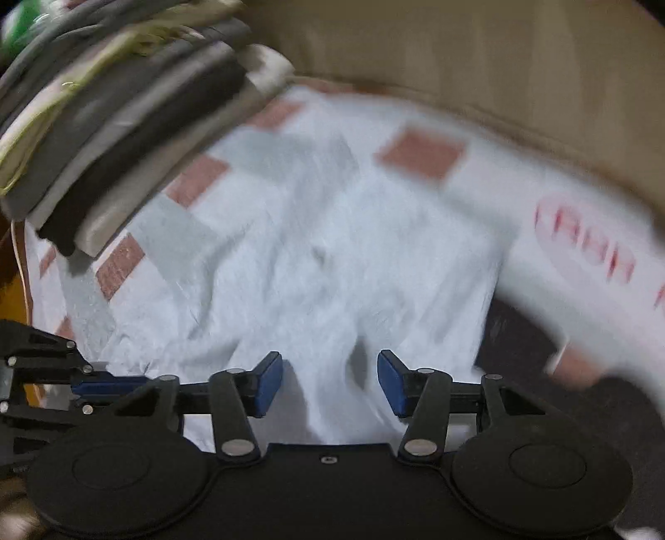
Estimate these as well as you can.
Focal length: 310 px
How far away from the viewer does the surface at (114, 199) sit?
The surface at (114, 199) sits about 282 millimeters away.
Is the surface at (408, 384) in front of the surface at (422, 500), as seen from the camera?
No.
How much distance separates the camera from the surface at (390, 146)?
The surface at (390, 146) sits about 246 millimeters away.
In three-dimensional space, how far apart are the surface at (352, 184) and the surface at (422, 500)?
It's about 224 millimeters.
